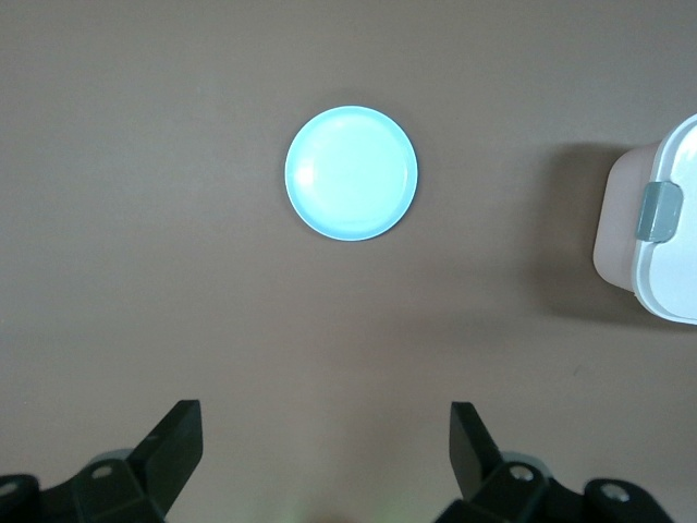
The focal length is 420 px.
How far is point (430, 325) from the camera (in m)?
0.636
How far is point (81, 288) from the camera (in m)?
0.632
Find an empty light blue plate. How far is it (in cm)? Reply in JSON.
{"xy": [351, 173], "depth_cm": 60.4}
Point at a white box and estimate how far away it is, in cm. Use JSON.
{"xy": [664, 233], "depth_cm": 46.1}
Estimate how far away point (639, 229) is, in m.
0.468
